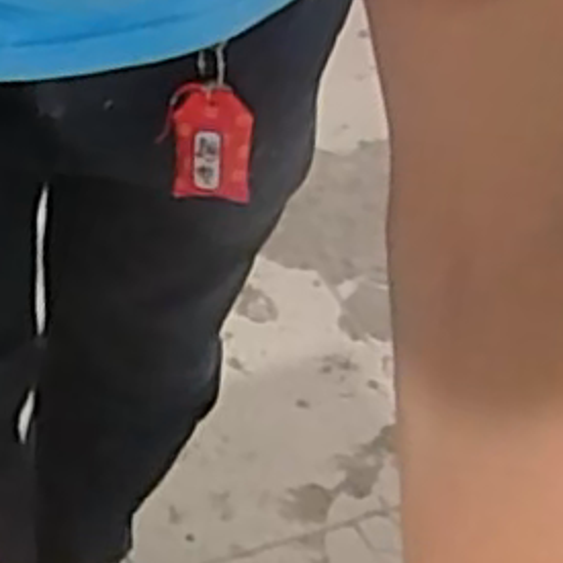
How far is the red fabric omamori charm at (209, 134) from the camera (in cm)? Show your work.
Edge pixels: (217, 45), (208, 199)
Real size ≈ 8.9 cm
Apparent size = √((217 - 208)² + (199 - 45)²) = 154 px
Focal length ≈ 1180 px
Depth = focal length · real size / apparent size = 1180 · 8.9 / 154 = 68.2 cm
